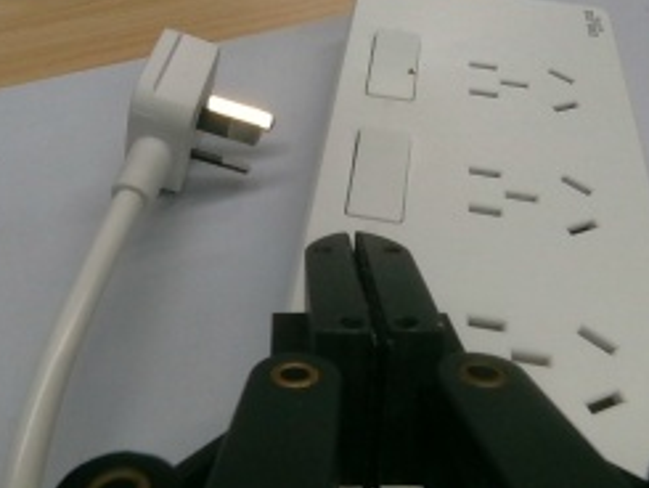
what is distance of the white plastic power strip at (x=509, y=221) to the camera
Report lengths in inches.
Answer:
5.6 inches
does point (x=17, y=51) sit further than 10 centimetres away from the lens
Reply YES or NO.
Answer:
YES
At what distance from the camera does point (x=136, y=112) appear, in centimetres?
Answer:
14.5 centimetres
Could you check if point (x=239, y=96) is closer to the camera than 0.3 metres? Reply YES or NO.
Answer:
YES
